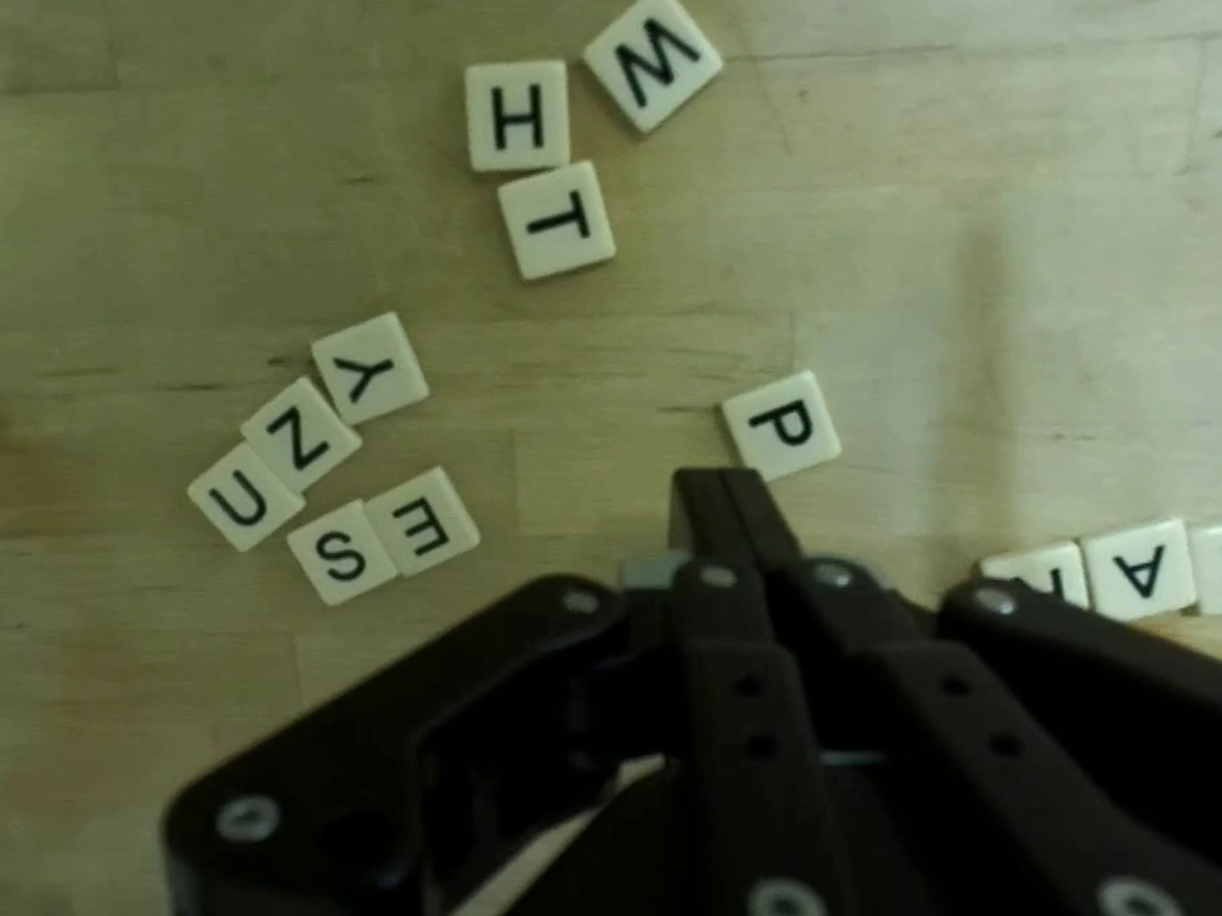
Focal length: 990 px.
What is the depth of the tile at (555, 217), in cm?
18.0
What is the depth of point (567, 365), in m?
0.198
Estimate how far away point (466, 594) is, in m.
0.214
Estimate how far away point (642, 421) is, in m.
0.200
